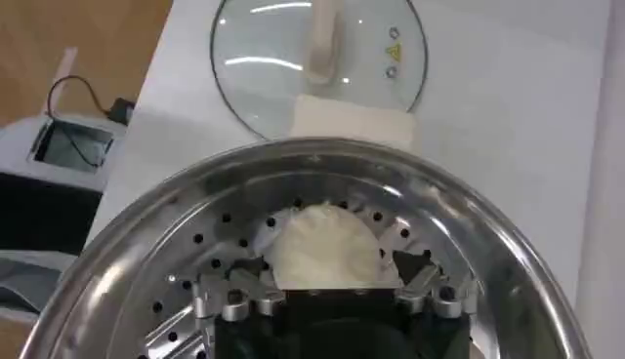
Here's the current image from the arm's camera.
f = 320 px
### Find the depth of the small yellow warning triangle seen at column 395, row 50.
~42.5 cm

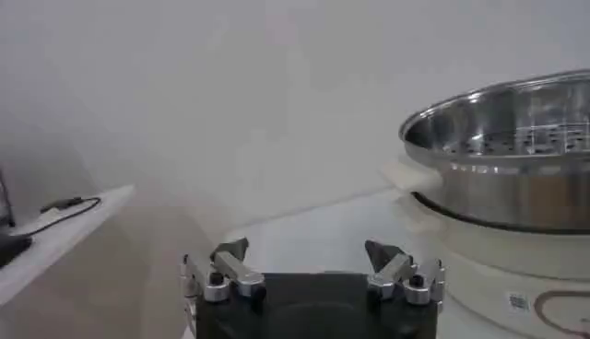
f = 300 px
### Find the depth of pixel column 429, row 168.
~32.7 cm

